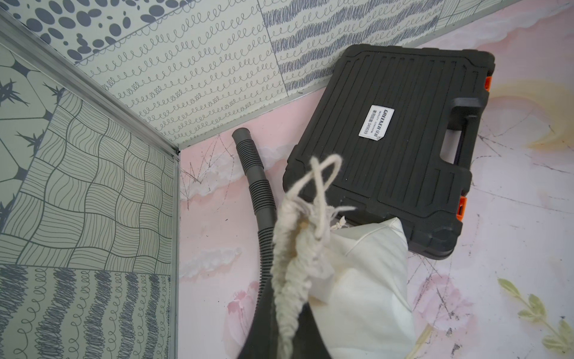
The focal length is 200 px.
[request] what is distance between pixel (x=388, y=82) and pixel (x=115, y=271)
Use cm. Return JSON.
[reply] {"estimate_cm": 61.9}
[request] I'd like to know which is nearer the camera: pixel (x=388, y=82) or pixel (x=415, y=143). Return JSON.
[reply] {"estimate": "pixel (x=415, y=143)"}
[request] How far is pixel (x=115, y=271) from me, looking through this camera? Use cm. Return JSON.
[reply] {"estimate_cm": 37.4}
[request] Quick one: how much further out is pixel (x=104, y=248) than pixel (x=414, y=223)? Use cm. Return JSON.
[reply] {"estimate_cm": 8.6}
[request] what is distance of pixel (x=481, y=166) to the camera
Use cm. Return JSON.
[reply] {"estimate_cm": 35.8}
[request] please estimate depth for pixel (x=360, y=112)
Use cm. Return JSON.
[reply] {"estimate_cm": 38.5}
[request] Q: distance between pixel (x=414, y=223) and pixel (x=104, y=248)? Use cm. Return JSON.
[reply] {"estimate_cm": 52.2}
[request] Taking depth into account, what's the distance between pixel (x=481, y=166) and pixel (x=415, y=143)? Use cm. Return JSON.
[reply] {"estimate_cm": 14.3}
